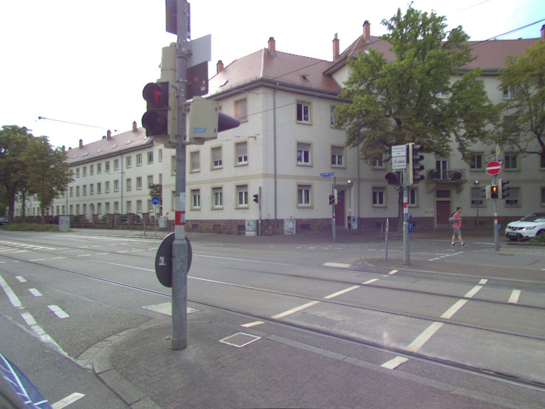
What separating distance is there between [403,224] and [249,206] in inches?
427

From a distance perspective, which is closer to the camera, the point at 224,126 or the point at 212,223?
the point at 224,126

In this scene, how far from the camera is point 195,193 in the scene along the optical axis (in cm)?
2809

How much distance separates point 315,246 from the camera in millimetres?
16491

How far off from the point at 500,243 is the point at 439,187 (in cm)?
1220

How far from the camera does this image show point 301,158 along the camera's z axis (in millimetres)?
24920

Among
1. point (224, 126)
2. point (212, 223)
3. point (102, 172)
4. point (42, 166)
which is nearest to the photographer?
point (224, 126)

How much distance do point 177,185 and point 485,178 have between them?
26.4 m

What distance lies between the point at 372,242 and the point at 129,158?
38389 mm

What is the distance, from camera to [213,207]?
26.5m

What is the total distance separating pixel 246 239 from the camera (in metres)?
21.7

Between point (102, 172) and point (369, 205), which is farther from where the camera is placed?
point (102, 172)

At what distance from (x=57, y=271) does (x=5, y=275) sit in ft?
3.65

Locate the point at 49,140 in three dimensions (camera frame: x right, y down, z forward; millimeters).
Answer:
(-25748, -7146, 40066)

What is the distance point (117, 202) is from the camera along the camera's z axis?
48983 millimetres

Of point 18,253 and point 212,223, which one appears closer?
point 18,253

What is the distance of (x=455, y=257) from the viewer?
38.1ft

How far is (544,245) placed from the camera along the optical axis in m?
14.6

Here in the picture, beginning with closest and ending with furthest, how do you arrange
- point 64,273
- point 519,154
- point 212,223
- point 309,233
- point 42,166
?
1. point 64,273
2. point 309,233
3. point 212,223
4. point 519,154
5. point 42,166

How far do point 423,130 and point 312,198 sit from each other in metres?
8.79

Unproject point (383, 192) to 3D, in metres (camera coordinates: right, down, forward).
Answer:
(9.07, -0.93, 27.49)

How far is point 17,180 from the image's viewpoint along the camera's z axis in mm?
40924

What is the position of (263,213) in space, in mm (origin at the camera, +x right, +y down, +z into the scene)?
(-558, 577, 23014)
